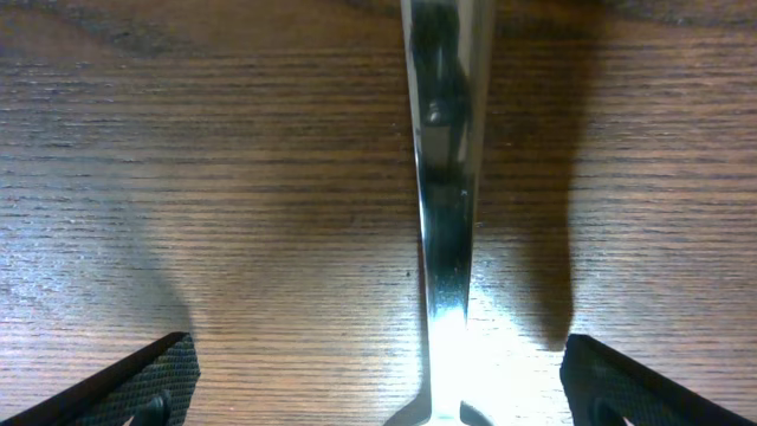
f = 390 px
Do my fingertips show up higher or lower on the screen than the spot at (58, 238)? lower
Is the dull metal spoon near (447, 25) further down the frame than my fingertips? no
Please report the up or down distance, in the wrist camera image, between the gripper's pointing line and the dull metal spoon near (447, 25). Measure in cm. 7.3 cm up
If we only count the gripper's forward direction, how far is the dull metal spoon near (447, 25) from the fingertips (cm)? 0.6 cm
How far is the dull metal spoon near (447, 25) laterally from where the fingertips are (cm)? 1.3 cm right
